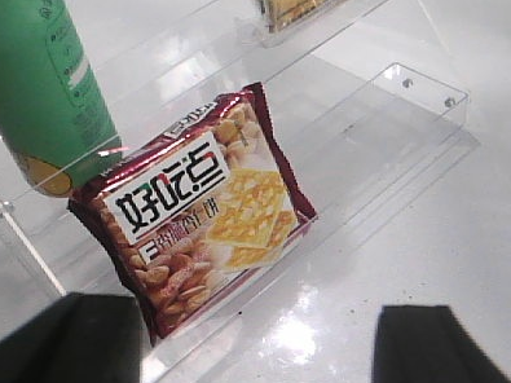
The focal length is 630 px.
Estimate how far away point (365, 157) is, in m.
0.538
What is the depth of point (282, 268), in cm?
46.9
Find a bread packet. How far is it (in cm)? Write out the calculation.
Location: (203, 206)
Opposite edges: (114, 265), (284, 157)
Size in pixels = sqrt((284 - 114)^2 + (265 - 157)^2) = 201 px
True size: about 13.6 cm
Distance from the camera = focal length * true size / size in pixels = 630 * 13.6 / 201 = 42.6 cm
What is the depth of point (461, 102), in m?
0.562
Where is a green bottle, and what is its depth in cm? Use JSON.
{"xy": [10, 36], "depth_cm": 32.9}
